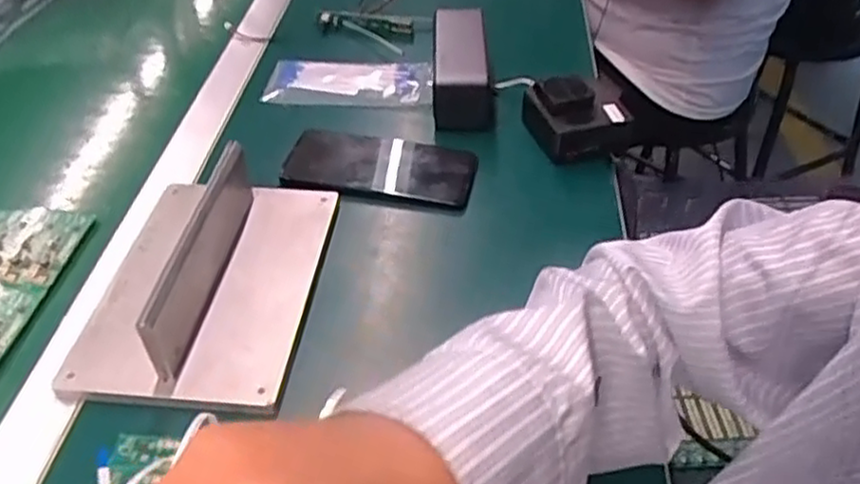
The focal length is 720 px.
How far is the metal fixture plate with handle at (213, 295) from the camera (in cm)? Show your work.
Opposite edges: (237, 142), (104, 401)
Actual size ≈ 19.6 cm
Size in the image = sqrt((237 - 104)^2 + (401 - 142)^2) = 291 px
Distance = focal length * actual size / size in the image = 720 * 19.6 / 291 = 48.5 cm
